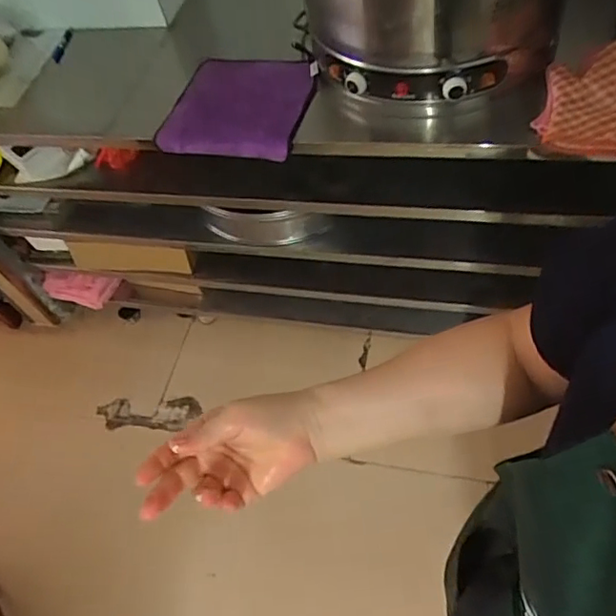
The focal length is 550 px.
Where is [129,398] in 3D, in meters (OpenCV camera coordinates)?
(-0.562, 0.281, 1.753)

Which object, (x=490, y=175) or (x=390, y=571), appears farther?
(x=390, y=571)

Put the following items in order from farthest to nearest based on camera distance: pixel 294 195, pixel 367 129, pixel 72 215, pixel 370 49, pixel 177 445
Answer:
pixel 72 215 > pixel 294 195 > pixel 367 129 > pixel 370 49 > pixel 177 445

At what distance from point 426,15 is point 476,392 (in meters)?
0.656

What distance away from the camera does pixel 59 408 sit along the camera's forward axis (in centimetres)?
174.6

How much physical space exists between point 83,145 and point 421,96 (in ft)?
2.497

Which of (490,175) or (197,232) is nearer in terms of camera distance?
(490,175)

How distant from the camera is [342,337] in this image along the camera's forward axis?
162.0cm

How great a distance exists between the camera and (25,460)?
1671mm

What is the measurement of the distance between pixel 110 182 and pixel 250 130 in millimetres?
431

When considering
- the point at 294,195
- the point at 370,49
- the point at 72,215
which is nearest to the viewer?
the point at 370,49

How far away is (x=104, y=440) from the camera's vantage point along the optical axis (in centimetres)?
167.2

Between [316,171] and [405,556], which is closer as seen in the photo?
[316,171]

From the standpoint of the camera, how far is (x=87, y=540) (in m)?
1.522

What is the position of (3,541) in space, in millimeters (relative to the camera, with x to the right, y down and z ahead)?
(-829, 633, 1537)

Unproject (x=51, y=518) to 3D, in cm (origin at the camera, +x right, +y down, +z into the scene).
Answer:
(-71.4, 58.5, 157.2)

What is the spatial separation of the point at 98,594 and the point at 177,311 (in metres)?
0.805

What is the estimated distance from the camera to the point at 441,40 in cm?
87.0

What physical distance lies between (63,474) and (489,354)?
1.533 meters

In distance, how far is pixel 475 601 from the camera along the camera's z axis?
0.483 meters

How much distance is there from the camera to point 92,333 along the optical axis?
184.9 centimetres

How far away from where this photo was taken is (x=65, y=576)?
4.828ft

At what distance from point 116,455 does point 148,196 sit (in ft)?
2.644
